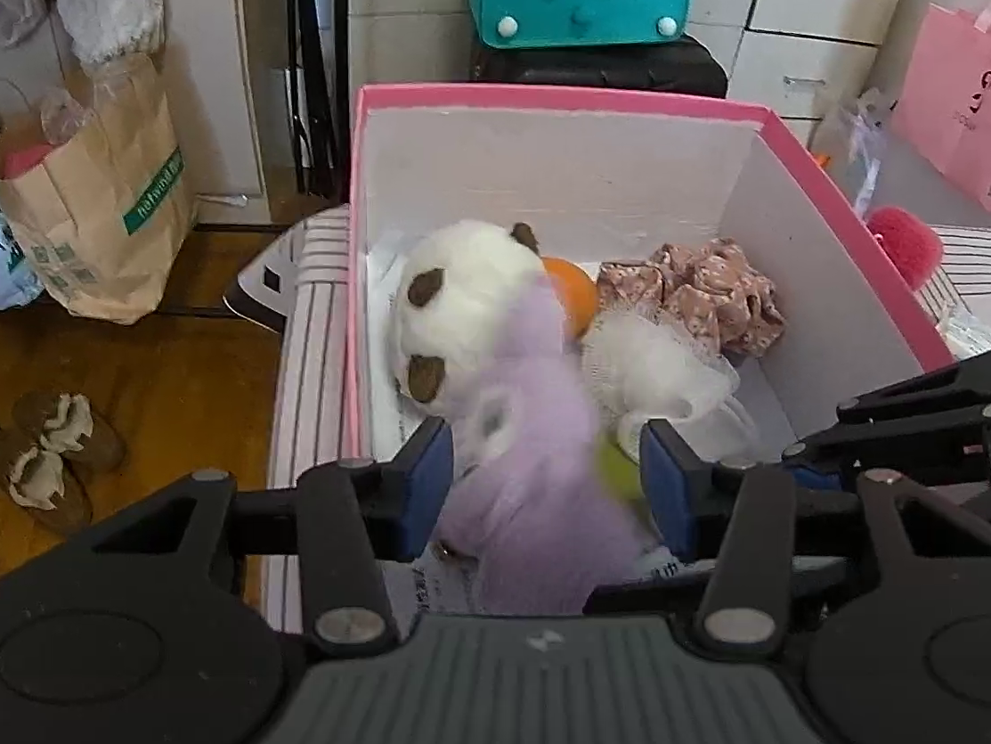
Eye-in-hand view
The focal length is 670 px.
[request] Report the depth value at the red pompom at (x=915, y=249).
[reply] ~39.5 centimeters
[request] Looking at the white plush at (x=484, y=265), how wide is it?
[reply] ~4.3 centimeters
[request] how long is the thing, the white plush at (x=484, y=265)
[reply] ~7.4 centimeters
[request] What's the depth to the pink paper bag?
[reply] ~87.1 centimeters
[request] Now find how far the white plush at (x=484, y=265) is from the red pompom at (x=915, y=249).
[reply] ~30.7 centimeters
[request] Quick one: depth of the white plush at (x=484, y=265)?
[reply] ~25.3 centimeters
